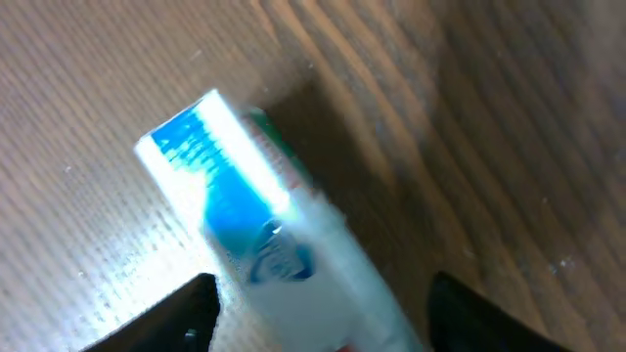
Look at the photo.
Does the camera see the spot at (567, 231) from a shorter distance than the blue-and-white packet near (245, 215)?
no
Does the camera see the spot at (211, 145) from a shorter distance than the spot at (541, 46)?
yes
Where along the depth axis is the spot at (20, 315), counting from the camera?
13.2 cm
